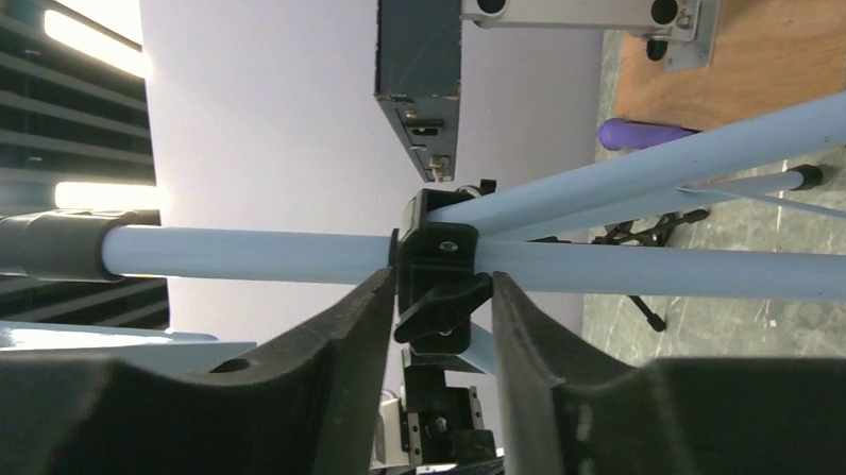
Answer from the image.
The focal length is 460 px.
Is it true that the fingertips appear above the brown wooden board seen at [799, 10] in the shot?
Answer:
No.
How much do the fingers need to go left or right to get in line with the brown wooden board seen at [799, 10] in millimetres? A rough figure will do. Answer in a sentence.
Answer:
It comes to 266 mm to the right.
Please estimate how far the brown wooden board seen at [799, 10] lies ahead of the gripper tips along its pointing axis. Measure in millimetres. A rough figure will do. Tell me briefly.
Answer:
266 mm.
